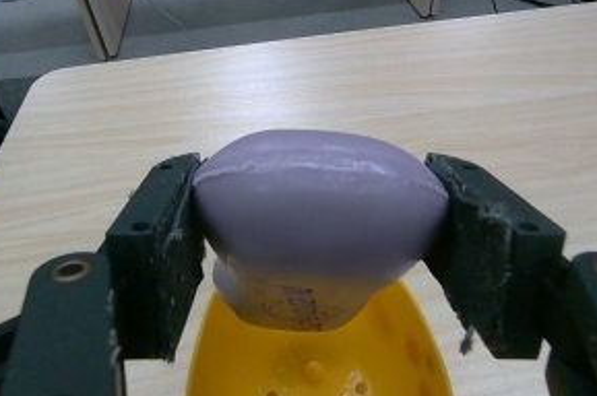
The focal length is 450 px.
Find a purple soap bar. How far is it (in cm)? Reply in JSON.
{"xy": [321, 203], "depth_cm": 7.8}
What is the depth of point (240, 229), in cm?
8.2
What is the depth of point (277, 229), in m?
0.080
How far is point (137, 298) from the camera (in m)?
0.071
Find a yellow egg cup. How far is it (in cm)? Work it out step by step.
Pixel: (372, 359)
Endpoints: (197, 341), (432, 341)
Size in the image = 432 − 197 = 235 px
True size ≈ 7.5 cm
Depth = focal length × true size ÷ size in the image = 450 × 7.5 ÷ 235 = 14.4 cm
